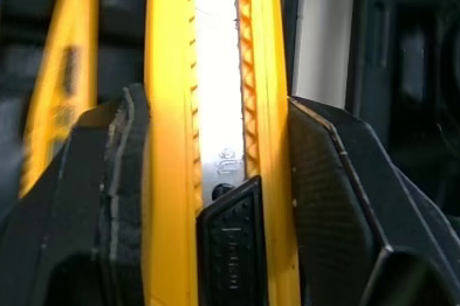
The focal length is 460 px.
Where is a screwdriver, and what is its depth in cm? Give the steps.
Position in the image: (64, 90)
Edge pixels: (45, 47), (96, 59)
Apparent size = √((96 - 45)² + (59 - 47)²) = 52 px
True size ≈ 1.3 cm
Distance from the camera = focal length · true size / apparent size = 460 · 1.3 / 52 = 11.5 cm
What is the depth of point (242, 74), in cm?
10.0
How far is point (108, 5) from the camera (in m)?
0.116
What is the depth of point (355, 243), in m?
0.063
